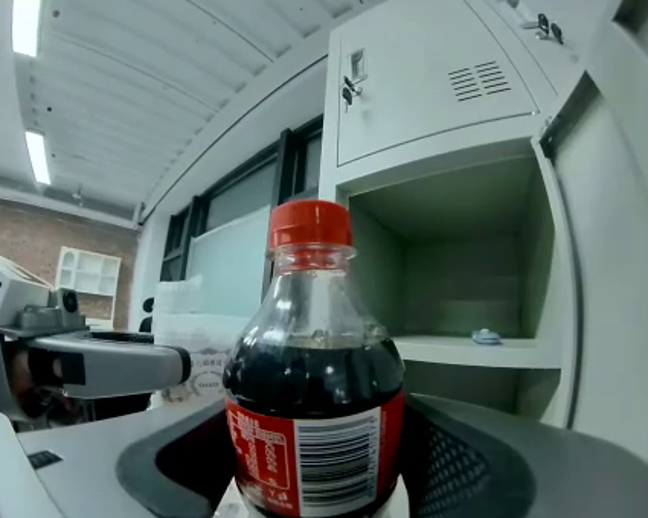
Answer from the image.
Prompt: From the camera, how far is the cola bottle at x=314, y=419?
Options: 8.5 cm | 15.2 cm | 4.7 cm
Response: 4.7 cm

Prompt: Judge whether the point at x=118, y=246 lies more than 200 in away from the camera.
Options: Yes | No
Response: No

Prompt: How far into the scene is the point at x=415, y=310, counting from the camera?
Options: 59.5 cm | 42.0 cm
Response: 59.5 cm

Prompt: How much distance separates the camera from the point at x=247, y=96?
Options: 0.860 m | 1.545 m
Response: 1.545 m

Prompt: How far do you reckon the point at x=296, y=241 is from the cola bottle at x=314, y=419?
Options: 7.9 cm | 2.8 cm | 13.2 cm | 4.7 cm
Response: 4.7 cm

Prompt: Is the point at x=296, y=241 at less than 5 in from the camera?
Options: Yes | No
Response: Yes

